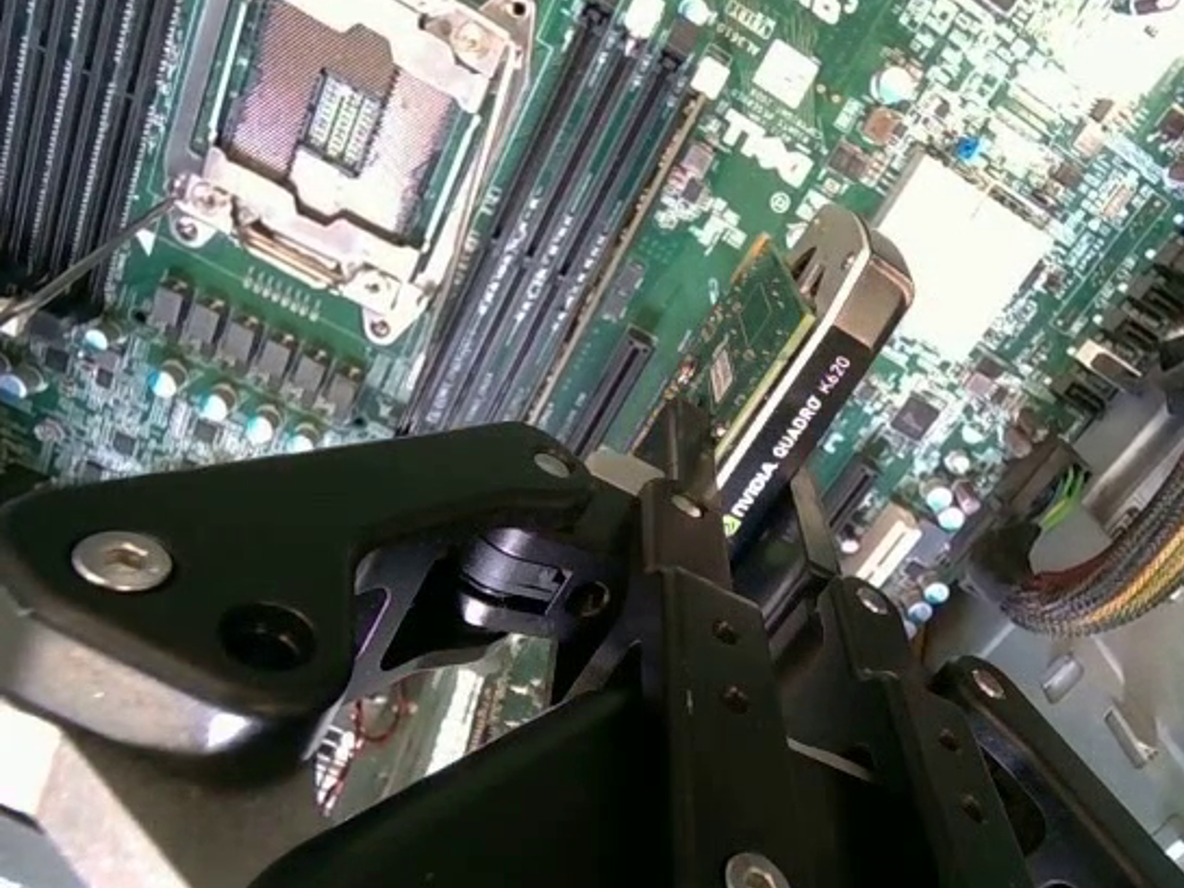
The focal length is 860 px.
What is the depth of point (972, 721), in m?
0.12
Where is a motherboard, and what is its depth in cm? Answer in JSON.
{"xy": [398, 209], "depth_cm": 23.2}
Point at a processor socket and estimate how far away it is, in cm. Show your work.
Pixel: (363, 105)
Endpoints: (222, 71), (485, 179)
Size in pixels = sqrt((485 - 222)**2 + (179 - 71)**2) = 284 px
Physical size ~ 7.0 cm
Distance = focal length * physical size / size in pixels = 860 * 7.0 / 284 = 21.2 cm
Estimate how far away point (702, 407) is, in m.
0.15
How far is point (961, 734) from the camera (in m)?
0.10
